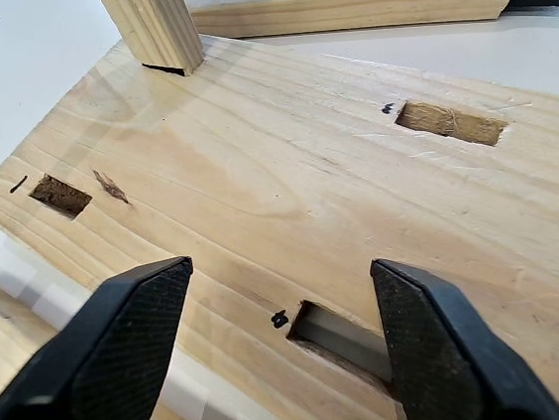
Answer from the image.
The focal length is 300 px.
Estimate the real-world distance between point <5, 333> and point <83, 154>. In inches, please. Round it.
3
Please verify whether the lens is less than 2.9 inches from point <440, 4>. Return a boolean.
False
I want to know how far point <440, 4> is from point <215, 44>. In inches, please. Round it.
5
Report the depth difference of point <215, 44> with respect to point <282, 151>. In inches, please. Round it.
2
